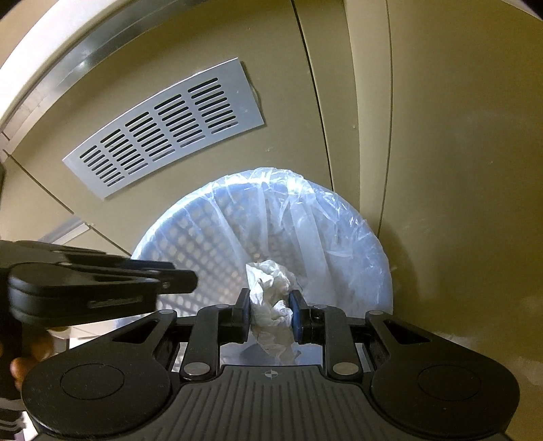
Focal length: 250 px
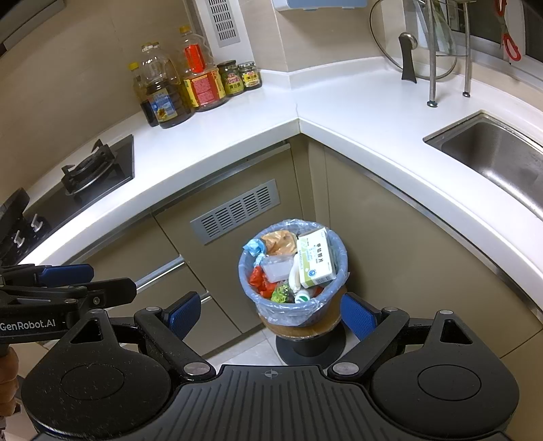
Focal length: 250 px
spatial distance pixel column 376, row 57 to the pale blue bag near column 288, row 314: 36 inches
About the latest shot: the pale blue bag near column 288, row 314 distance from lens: 20 inches
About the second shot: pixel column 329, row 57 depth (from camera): 26 inches
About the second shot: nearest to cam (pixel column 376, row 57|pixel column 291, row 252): Pixel column 291, row 252
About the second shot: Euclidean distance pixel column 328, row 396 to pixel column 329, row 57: 35 inches
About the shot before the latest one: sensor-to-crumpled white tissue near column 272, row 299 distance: 5 inches
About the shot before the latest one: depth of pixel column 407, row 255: 10 inches
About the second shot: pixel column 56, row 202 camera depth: 22 inches
